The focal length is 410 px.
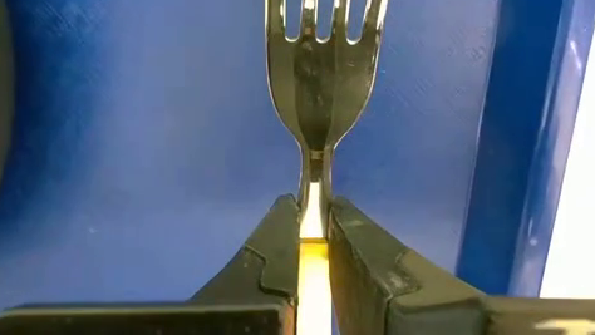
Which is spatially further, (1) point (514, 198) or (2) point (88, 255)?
(2) point (88, 255)

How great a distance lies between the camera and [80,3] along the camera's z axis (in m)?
0.16

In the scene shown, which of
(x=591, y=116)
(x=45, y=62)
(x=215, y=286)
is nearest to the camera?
(x=215, y=286)

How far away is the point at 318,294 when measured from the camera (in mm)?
97

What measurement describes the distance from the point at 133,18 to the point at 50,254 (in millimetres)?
121

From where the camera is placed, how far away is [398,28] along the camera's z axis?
0.461ft

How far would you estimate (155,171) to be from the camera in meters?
0.17

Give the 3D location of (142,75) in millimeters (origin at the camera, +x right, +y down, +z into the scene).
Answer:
(-64, -38, 166)

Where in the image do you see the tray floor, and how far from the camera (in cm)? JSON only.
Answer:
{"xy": [134, 126], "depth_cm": 17.1}

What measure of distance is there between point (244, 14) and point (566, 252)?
0.470ft

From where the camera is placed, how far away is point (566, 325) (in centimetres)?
3.7

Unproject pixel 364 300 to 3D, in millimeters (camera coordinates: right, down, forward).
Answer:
(11, 22, 69)

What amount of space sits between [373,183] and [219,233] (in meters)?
0.07

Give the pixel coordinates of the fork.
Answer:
(315, 39)

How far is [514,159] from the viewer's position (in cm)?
13.7

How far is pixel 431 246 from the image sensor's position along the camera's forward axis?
0.15 meters

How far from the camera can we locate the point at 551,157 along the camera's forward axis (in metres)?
0.13

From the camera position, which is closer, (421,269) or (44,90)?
(421,269)
